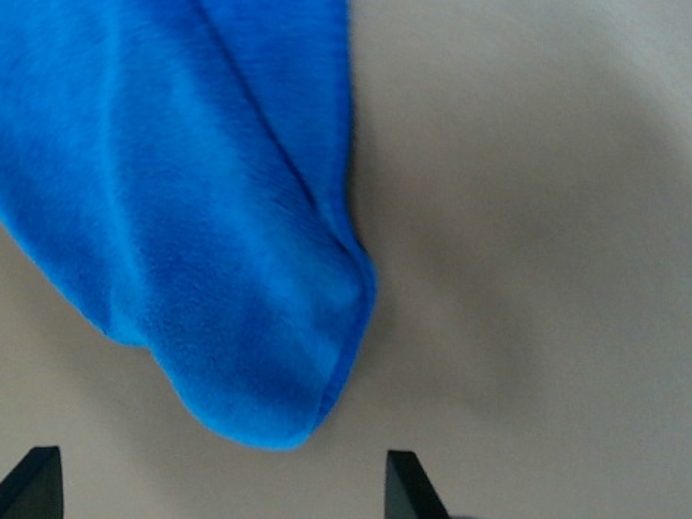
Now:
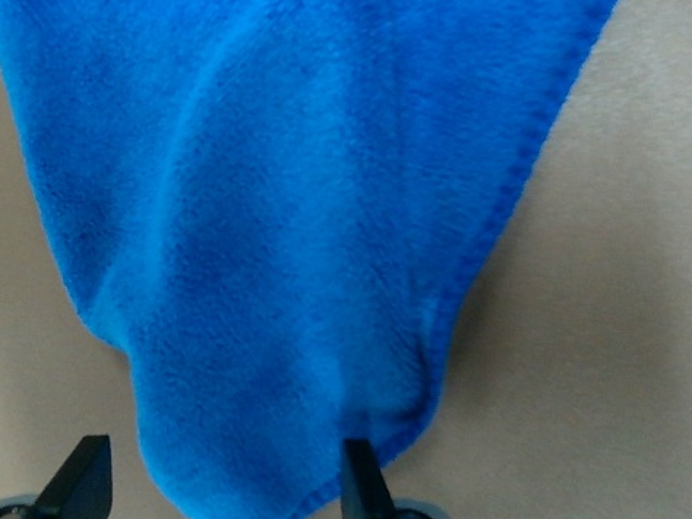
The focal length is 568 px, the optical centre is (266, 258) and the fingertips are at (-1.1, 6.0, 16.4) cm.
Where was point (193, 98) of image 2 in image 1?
[104, 141]
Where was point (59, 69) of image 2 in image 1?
[9, 164]
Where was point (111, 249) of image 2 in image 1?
[106, 276]
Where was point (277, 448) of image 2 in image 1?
[286, 364]
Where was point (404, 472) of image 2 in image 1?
[383, 341]
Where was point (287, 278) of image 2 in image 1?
[230, 237]
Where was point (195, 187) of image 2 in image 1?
[134, 203]
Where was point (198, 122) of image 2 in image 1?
[114, 156]
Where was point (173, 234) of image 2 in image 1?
[134, 243]
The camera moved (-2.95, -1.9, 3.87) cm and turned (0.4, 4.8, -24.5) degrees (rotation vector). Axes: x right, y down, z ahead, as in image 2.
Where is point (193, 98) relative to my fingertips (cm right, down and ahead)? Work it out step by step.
Match in image 1: (104, 141)
Lens distortion: small
Without the rotation = (104, 141) rotated by (-0.4, -4.8, 24.5) degrees = (117, 74)
Parallax in x = 117 - 193 = -76 px
Pixels from centre = 117 - 266 = -149 px
Depth = (focal length * move right - pixels from centre * move ahead) / parallax = (568 * (-2.95) - (-149) * 3.87) / (-76) = (-1675.6 - (-576.63)) / (-76) = -1098.97 / (-76) = 14.5 cm
Right of the camera = (x - centre x) * depth / focal length = (193 - 266) * 14.5 / 568 = -1.9 cm
Down from the camera = (y - centre y) * depth / focal length = (98 - 258) * 14.5 / 568 = -4.1 cm
Offset = (right, down, depth) - fingertips = (-1.9, -4.1, 14.5) - (-1.1, 6.0, 16.4) = (-0.8, -10.1, -1.9) cm
Would the fingertips close on that exact spot? no
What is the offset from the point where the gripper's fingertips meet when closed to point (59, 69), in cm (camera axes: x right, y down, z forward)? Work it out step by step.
Match in image 1: (9, 164)
Lens distortion: small
Without the rotation = (9, 164) rotated by (-0.4, -4.8, 24.5) degrees = (16, 52)
Parallax in x = 16 - 59 = -43 px
Pixels from centre = 16 - 266 = -250 px
Depth = (focal length * move right - pixels from centre * move ahead) / parallax = (568 * (-2.95) - (-250) * 3.87) / (-43) = (-1675.6 - (-967.5)) / (-43) = -708.1 / (-43) = 16.5 cm
Right of the camera = (x - centre x) * depth / focal length = (59 - 266) * 16.5 / 568 = -6.0 cm
Down from the camera = (y - centre y) * depth / focal length = (69 - 258) * 16.5 / 568 = -5.5 cm
Offset = (right, down, depth) - fingertips = (-6.0, -5.5, 16.5) - (-1.1, 6.0, 16.4) = (-4.9, -11.5, 0.1) cm
Would the fingertips close on that exact spot? no
